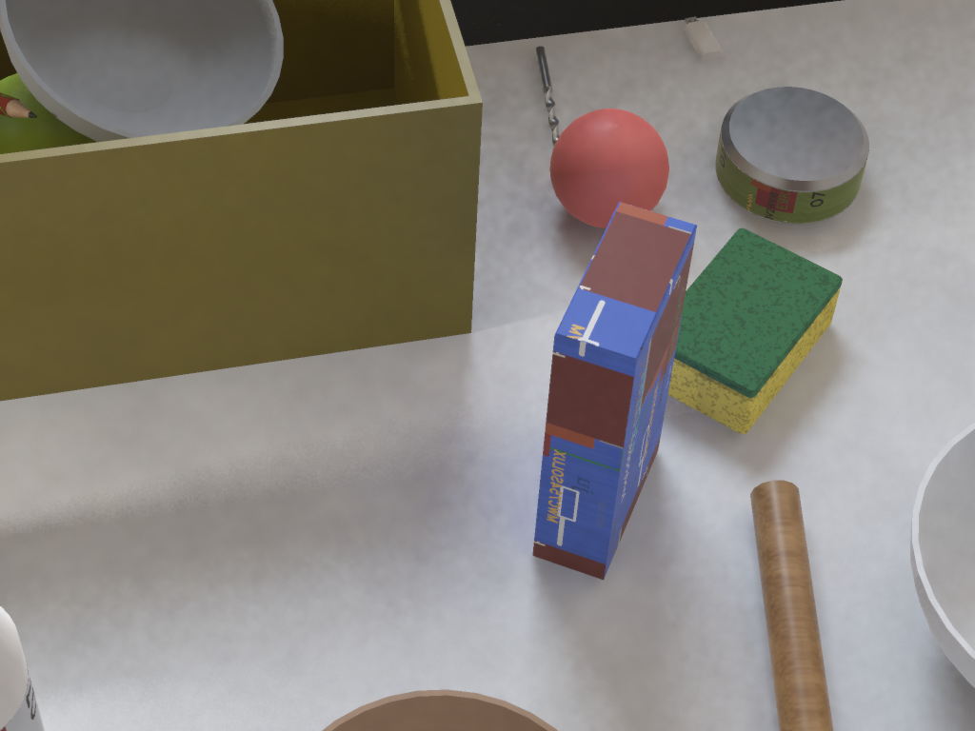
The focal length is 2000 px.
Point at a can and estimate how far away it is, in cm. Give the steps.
Location: (791, 155)
Opposite edges: (719, 139), (863, 171)
Span in pixels = √((863 − 719)² + (171 − 139)²) = 148 px
Physical span ≈ 8.3 cm
Distance = focal length × physical span ÷ span in pixels = 2000 × 8.3 ÷ 148 = 112.2 cm
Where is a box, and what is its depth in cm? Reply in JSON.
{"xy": [610, 387], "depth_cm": 87.1}
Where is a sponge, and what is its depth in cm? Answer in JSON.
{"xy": [748, 328], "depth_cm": 104.2}
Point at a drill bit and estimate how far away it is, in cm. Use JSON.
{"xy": [547, 90], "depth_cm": 119.6}
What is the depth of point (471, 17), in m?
1.49
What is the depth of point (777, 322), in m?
1.04
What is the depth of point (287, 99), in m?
1.19
